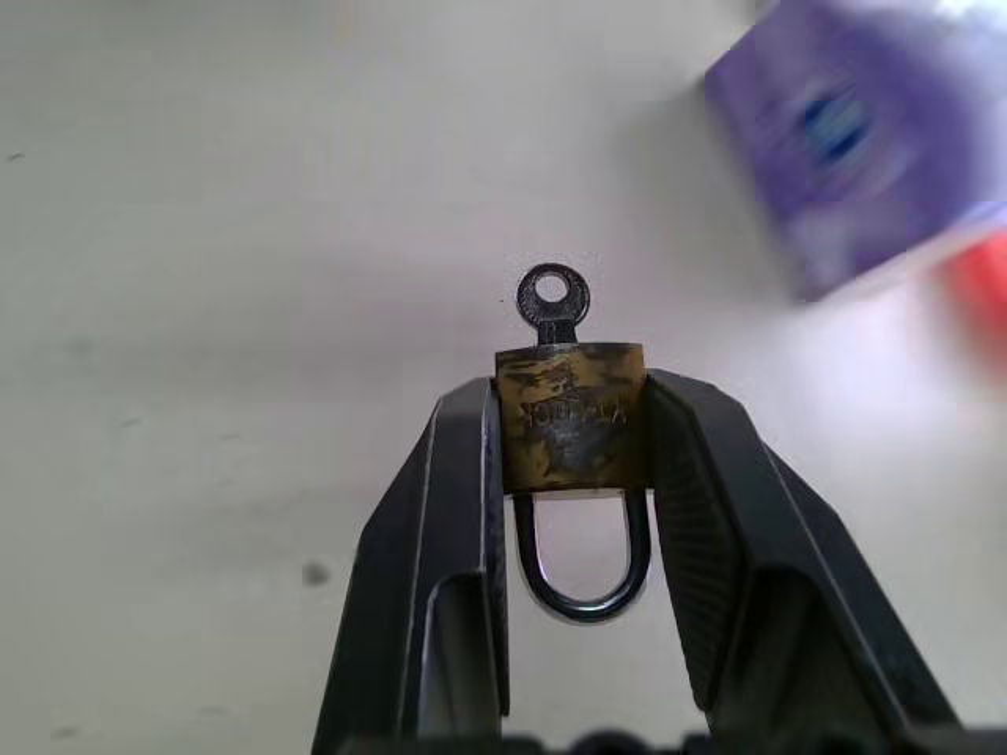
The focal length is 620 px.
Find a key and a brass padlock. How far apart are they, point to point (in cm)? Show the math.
Key: pixel (551, 301), depth ≈ 10.7 cm
Brass padlock: pixel (570, 416), depth ≈ 9.3 cm
Gap across the image ≈ 1.9 cm
Depth gap = 10.7 - 9.3 = 1.4 cm
Distance = √(gap across the image² + depth gap²) = √(1.9² + 1.4²) = 2.4 cm
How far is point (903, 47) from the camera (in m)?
0.200
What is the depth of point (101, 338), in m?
0.126
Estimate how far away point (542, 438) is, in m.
0.093
